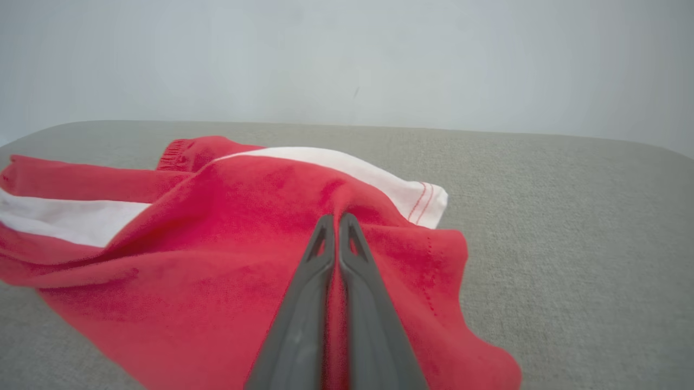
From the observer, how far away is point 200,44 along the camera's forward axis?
1.562 feet

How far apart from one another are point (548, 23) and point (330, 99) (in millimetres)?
344

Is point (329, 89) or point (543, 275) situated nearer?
point (543, 275)

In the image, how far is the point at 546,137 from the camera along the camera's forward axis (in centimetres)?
31.3

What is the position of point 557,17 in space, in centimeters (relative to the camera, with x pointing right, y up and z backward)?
(29.0, 24.2, -35.0)

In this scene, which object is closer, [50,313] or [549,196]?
[50,313]

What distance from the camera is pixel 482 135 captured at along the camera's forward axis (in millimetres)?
316

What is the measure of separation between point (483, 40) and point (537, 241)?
341mm

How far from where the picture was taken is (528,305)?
5.71 inches

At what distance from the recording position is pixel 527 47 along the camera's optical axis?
378 millimetres

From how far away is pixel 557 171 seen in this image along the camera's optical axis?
242mm

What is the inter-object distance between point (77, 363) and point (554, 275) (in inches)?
10.84

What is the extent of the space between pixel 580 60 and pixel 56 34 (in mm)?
970

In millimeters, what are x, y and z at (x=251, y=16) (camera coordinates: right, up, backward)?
(-156, 293, -433)

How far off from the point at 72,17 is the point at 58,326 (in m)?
0.662

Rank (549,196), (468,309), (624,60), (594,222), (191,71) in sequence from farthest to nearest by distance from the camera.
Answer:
(191,71), (624,60), (549,196), (594,222), (468,309)

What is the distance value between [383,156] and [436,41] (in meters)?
0.256

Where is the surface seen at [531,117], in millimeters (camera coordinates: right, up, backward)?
(305, 126, -431)

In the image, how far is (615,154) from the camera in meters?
0.277

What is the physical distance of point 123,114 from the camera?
60.1 cm

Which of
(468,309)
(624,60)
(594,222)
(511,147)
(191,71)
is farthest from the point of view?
(191,71)

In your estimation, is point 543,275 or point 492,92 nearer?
point 543,275

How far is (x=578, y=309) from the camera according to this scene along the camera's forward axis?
0.142m
